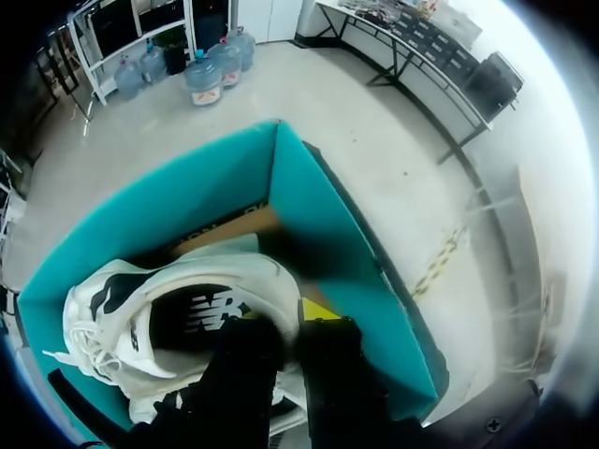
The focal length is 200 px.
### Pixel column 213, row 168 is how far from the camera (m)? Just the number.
0.14

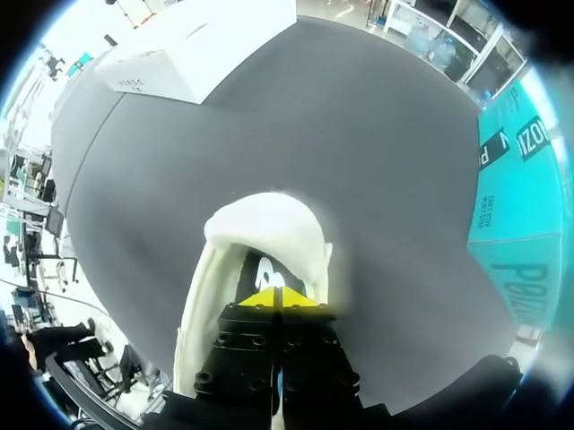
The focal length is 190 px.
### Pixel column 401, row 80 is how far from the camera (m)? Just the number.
0.19

